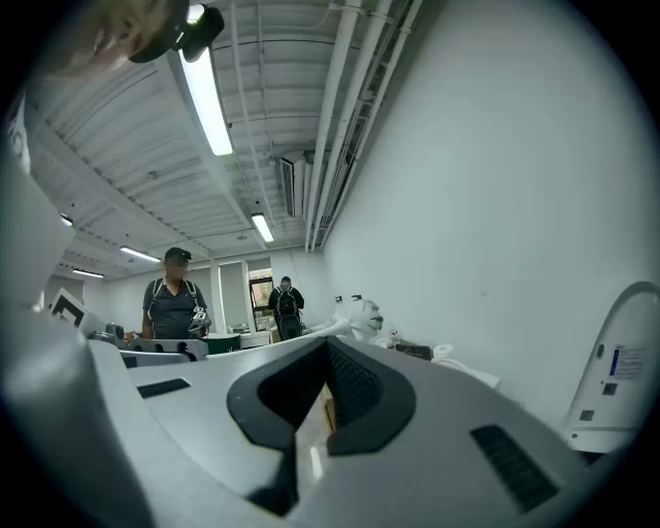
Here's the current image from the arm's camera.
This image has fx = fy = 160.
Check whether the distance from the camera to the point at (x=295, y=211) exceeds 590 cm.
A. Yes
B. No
B

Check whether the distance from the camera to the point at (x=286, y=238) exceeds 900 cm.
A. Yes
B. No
B

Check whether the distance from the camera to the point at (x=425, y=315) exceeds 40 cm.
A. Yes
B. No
A

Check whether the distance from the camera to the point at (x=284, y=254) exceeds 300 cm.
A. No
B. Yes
B

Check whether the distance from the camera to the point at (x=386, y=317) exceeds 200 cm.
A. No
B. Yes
A

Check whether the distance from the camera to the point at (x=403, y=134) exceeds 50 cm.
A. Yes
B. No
A

